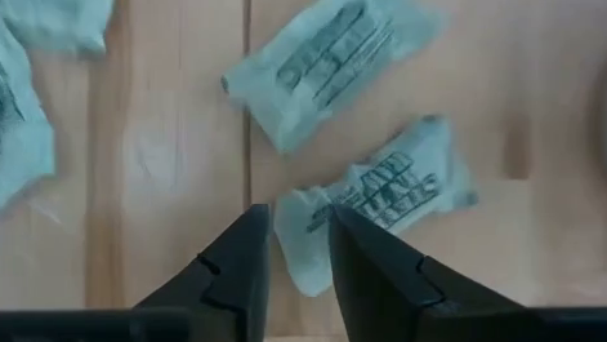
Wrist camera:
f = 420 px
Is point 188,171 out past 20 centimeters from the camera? No.
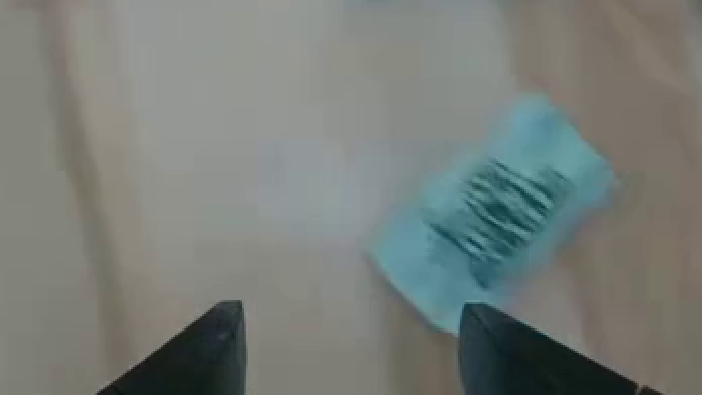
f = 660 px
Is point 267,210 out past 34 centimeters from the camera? No.
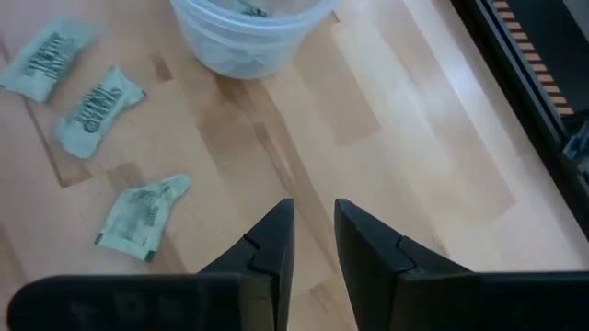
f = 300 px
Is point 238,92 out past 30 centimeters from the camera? No.
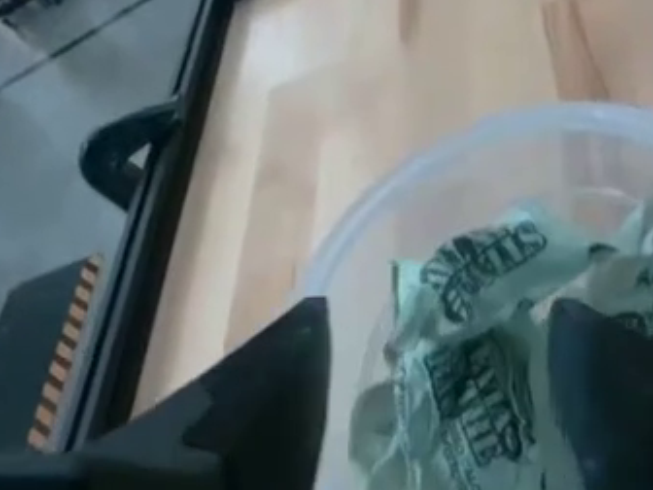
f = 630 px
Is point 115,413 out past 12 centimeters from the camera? Yes.
